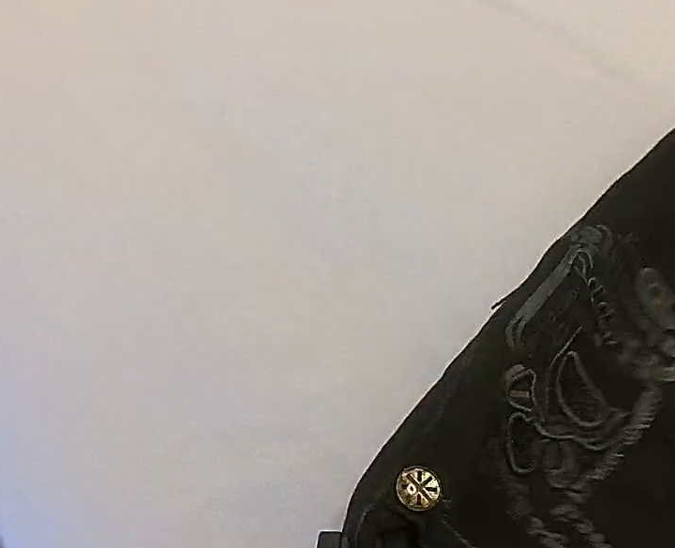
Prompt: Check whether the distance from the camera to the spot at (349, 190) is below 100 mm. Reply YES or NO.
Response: NO

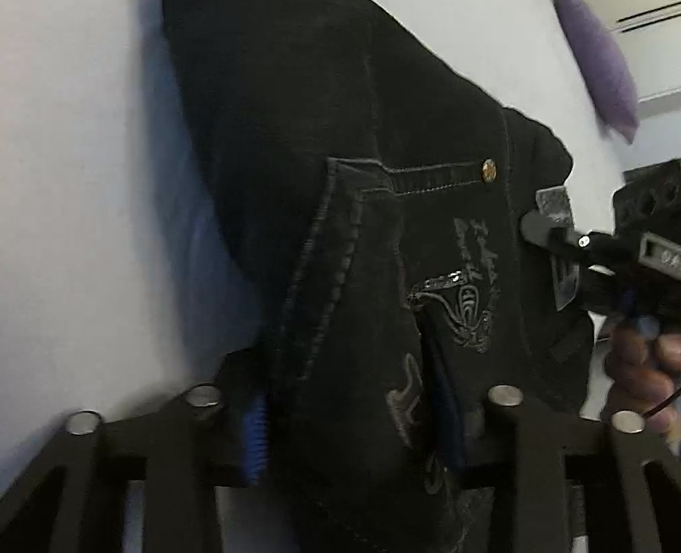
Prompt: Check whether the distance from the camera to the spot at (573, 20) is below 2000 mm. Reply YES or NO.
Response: YES

